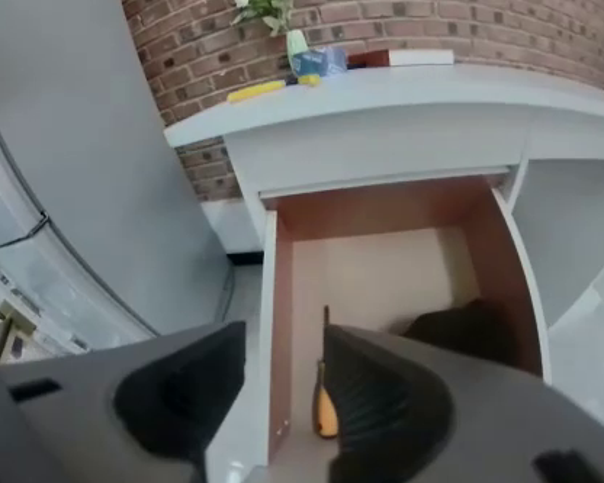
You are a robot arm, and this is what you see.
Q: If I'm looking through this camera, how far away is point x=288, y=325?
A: I'd estimate 28.1 cm.
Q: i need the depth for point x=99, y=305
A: About 34.4 cm.
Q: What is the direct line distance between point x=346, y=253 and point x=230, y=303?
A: They're about 73.1 cm apart.
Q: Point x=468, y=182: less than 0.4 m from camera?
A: Yes
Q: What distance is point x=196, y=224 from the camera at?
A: It's 76.2 cm away.
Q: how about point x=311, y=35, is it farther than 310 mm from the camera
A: Yes
